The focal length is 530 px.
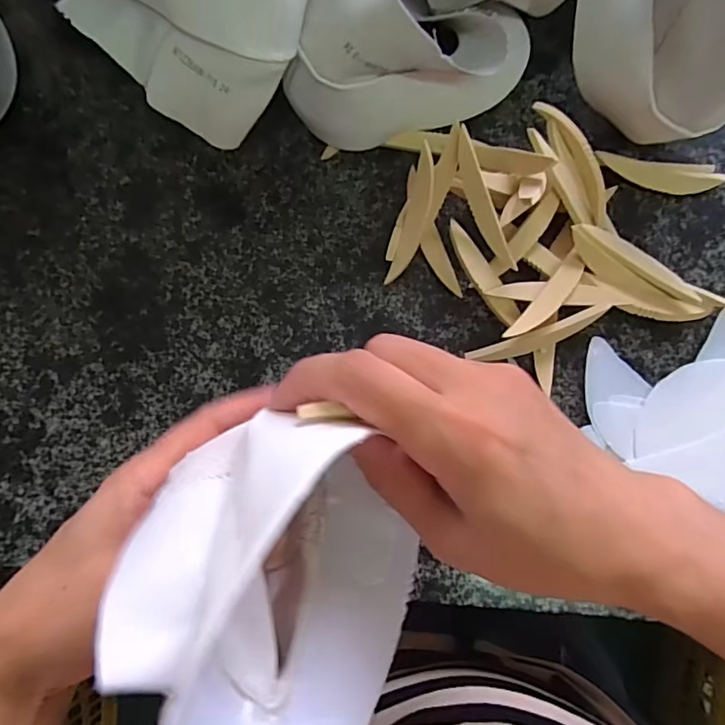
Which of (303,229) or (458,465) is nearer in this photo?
(458,465)

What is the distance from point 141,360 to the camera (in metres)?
0.311

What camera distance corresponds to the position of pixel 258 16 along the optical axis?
0.230 m

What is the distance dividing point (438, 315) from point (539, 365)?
0.066m

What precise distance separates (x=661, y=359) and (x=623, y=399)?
0.038 m

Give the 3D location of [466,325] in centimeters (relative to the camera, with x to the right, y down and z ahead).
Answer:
(6.2, -2.2, 31.6)

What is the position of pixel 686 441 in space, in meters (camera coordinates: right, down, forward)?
(0.183, 0.045, 0.299)

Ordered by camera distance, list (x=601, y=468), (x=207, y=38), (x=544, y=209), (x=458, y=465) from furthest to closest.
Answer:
(x=544, y=209) > (x=207, y=38) > (x=601, y=468) > (x=458, y=465)

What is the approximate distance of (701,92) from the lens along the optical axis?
0.860ft

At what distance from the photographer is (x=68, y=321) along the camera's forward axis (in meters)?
0.313

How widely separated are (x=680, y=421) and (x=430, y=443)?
0.204 metres

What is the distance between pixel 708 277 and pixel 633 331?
59 millimetres

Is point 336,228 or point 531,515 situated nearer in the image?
point 531,515

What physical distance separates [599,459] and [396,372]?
0.084 metres

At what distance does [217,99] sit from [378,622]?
0.816 feet

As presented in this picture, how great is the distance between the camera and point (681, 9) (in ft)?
0.831

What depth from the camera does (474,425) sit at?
17.1 centimetres

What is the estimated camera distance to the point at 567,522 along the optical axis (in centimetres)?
17.4

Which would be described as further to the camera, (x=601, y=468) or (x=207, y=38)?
(x=207, y=38)

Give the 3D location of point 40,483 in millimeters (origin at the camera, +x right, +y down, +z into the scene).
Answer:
(-182, 69, 300)

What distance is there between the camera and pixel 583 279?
11.81 inches

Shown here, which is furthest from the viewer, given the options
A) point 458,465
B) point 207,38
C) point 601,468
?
point 207,38

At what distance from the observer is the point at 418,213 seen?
30.1cm
